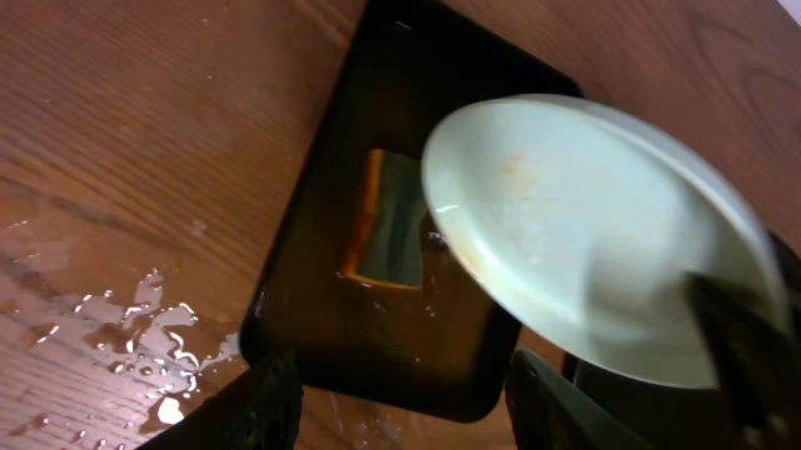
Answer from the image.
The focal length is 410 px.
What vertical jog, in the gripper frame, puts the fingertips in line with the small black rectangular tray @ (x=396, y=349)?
Down 14.8 cm.
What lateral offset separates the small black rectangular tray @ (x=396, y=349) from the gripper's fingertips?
Left 0.5 cm.
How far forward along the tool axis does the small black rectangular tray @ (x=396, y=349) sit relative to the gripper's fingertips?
Approximately 16.5 cm.
